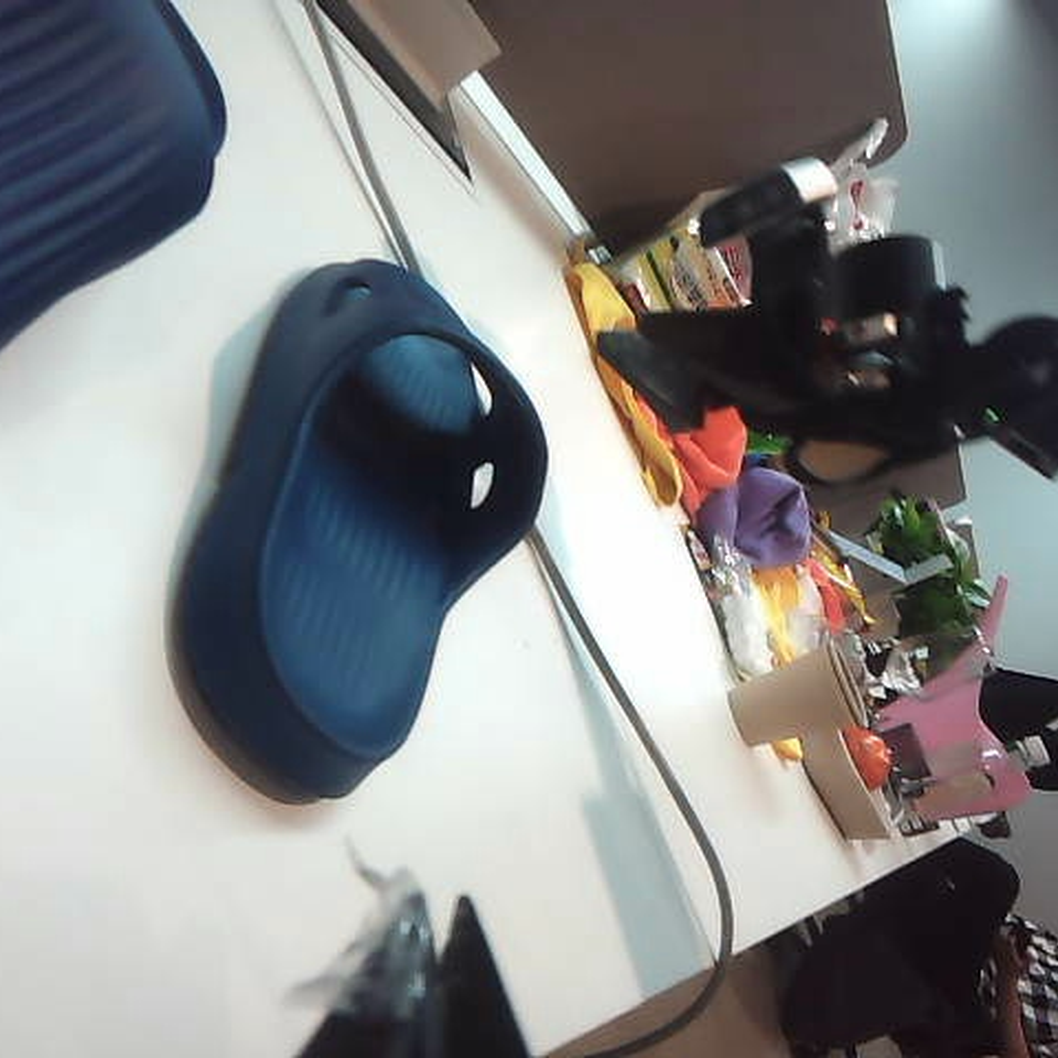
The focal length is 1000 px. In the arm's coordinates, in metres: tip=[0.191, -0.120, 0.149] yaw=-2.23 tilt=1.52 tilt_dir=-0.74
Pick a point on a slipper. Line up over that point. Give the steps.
Slipper: pixel (349, 523)
Spot straight below the gripper: left of the picture
Offset right in the picture ≈ 0.060 m
Offset up in the picture ≈ 0.228 m
Picture right, in the arm's axes = (cos(yaw), sin(yaw)) = (cos(-2.23), sin(-2.23)) = (-0.612, -0.790)
Picture up, in the arm's axes = (-sin(yaw), cos(yaw)) = (0.790, -0.612)
Move = offset right × picture right + offset up × picture up = 0.060 × (-0.612, -0.790) + 0.228 × (0.790, -0.612) = (0.143, -0.187) m
New position = tip + move = (0.191, -0.120) + (0.143, -0.187) = (0.334, -0.307) m
Length of the move = √(0.143² + (-0.187)²) = 0.235 m
Already lined up (within 0.02 m)? 0.235 ≥ 0.02, so no
